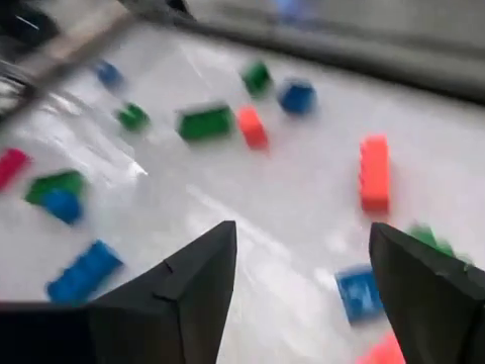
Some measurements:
### Is the closest approach of the TCP's axis to the orange rectangular block located at (375, 173) within 40 mm? Reply YES or NO.
NO

### Is the orange rectangular block located at (375, 173) still farther away than 100 mm along the line the tool tip is pointing? Reply YES or NO.
YES

